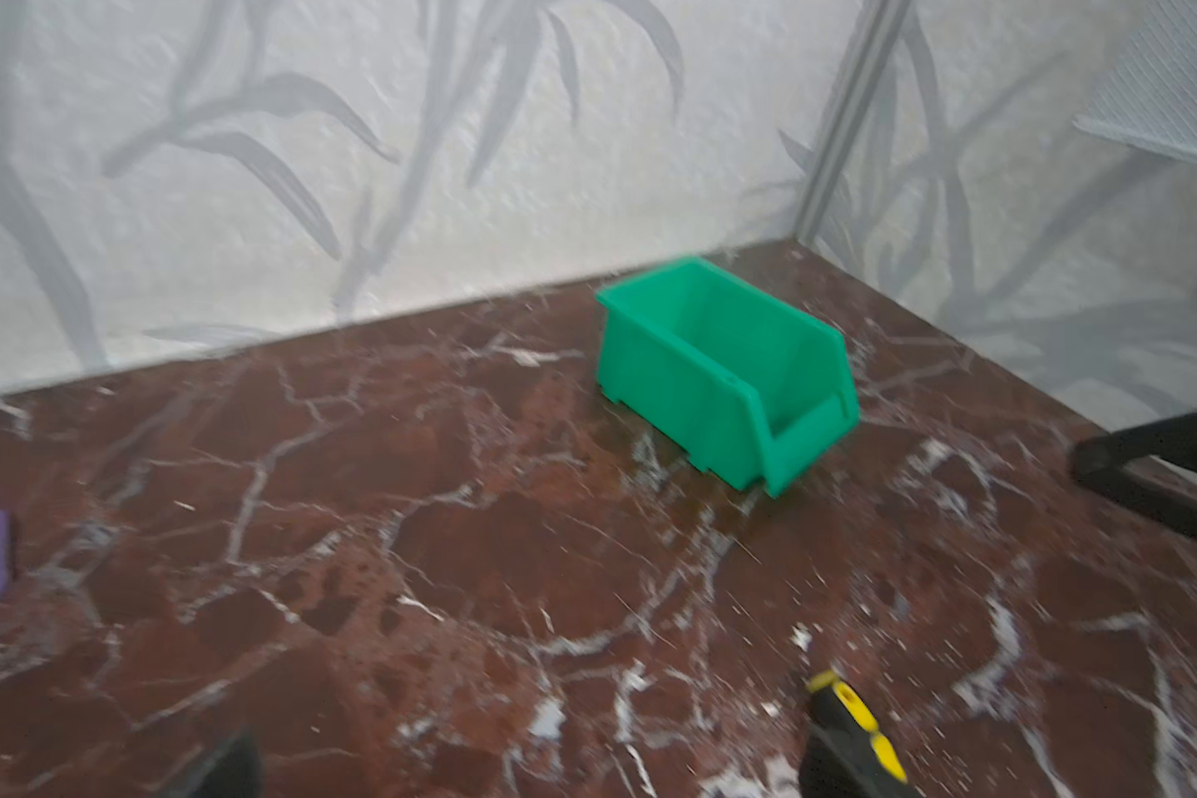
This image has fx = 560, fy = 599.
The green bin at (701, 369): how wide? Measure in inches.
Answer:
About 7.4 in
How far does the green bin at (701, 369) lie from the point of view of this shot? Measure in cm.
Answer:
About 37.1 cm
